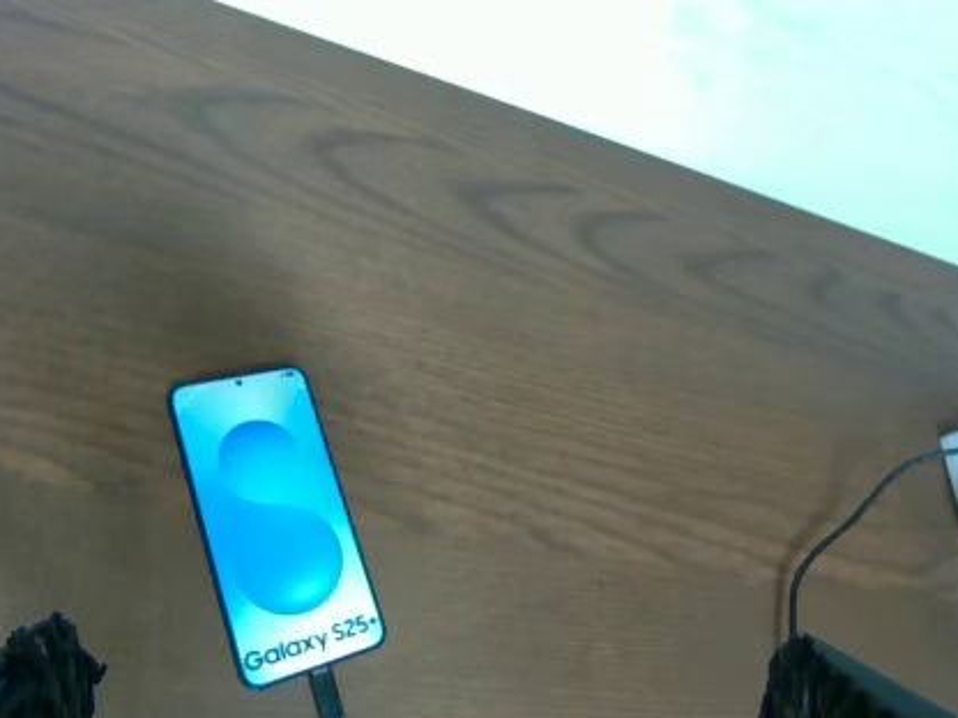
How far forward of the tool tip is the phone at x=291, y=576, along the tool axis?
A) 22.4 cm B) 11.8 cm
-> A)
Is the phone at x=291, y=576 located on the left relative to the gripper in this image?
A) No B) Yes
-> B)
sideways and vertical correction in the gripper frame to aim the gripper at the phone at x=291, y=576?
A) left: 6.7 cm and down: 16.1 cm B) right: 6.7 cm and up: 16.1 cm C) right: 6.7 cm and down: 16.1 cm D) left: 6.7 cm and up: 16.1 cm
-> A)
